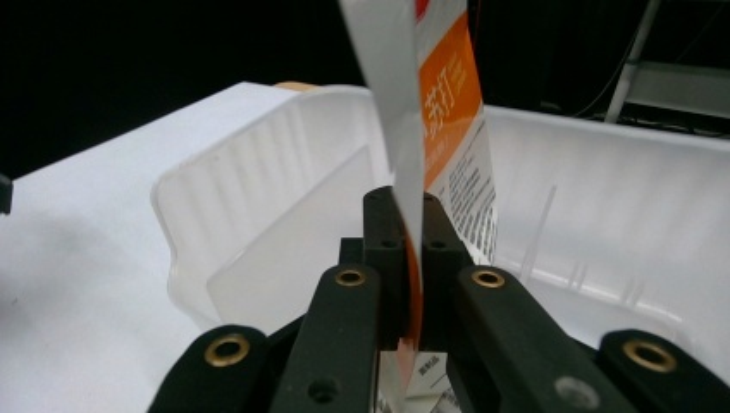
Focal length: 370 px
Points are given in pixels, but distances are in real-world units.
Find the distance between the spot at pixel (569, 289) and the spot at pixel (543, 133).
0.089 m
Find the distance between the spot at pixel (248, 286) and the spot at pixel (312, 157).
0.096 m
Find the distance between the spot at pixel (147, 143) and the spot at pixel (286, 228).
0.292 m
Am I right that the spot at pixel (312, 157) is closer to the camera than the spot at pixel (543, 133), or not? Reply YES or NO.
NO
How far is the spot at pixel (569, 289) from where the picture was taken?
0.204 m
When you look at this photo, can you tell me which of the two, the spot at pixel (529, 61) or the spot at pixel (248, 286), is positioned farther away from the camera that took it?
the spot at pixel (529, 61)
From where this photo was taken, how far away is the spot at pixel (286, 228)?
0.181 m
